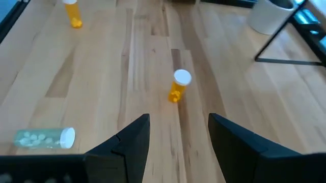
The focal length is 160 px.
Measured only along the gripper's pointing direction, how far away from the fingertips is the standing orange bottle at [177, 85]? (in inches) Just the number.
5
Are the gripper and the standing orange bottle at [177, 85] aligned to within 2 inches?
yes
